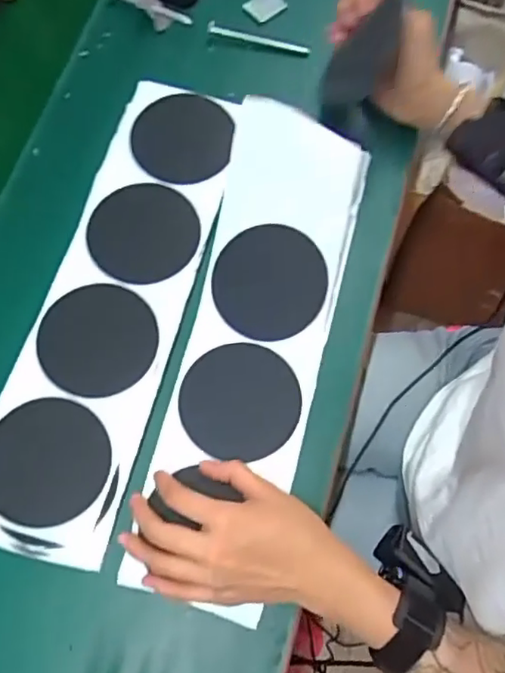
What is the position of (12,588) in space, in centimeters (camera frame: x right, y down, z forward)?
(-17.4, 18.2, 43.8)

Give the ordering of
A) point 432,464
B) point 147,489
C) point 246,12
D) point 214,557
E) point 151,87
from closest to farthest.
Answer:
point 214,557, point 147,489, point 432,464, point 151,87, point 246,12

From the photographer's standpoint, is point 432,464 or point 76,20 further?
point 76,20

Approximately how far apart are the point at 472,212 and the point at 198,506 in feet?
2.487

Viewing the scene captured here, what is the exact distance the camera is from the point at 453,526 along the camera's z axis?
0.398m

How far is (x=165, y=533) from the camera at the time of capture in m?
0.411

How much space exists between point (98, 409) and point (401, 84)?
1.260 ft

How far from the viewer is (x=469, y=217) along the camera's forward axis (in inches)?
39.28

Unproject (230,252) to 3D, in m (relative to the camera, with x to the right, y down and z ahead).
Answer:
(-0.018, -0.069, 0.496)

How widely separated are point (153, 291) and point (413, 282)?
68.1cm

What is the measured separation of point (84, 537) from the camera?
435 millimetres

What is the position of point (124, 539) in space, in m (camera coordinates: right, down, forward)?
(-0.092, 0.147, 0.435)

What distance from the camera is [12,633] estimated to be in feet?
1.407

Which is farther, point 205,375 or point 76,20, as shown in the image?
point 76,20

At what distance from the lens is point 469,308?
3.679 ft

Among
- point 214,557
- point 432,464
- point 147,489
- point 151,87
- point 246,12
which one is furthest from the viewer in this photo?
point 246,12

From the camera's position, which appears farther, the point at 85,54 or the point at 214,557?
the point at 85,54

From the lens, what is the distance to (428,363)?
63.0 centimetres

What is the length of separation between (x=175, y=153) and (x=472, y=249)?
0.684m

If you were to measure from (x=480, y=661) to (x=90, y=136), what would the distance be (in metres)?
0.548

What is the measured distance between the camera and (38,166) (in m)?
0.566

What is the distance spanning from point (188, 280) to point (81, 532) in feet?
0.694

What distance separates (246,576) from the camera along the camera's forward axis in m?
0.397
